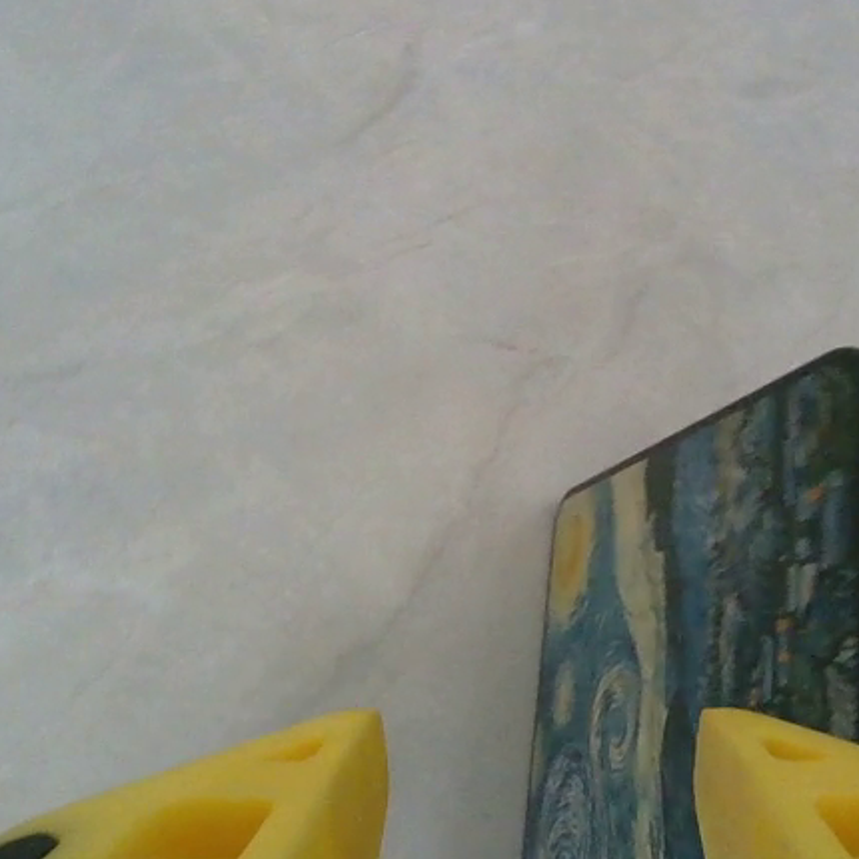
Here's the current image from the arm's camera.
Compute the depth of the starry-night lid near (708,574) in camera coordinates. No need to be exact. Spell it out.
Eighteen centimetres
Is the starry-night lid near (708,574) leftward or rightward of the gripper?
Right
